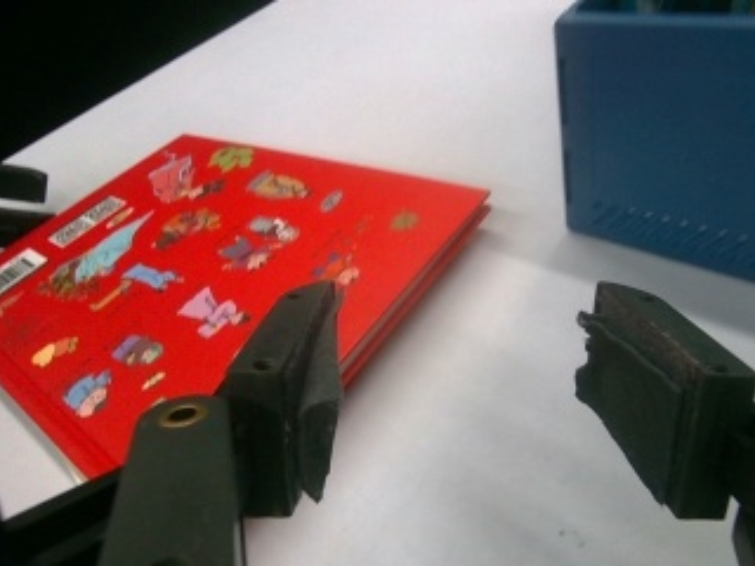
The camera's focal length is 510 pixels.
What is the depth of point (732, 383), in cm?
6.6
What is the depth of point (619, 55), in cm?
15.6
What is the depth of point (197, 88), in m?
0.473
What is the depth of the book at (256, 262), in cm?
21.8
